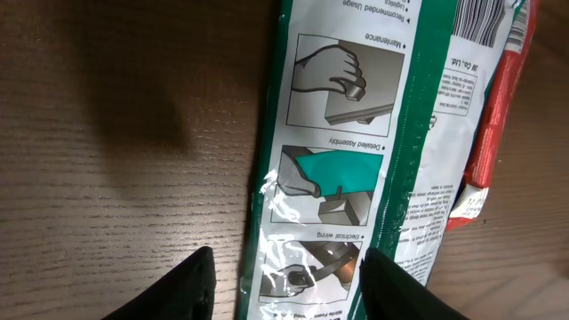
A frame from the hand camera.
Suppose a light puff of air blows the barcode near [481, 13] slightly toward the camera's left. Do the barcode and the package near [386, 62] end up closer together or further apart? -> closer together
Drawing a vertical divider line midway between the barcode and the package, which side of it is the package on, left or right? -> left
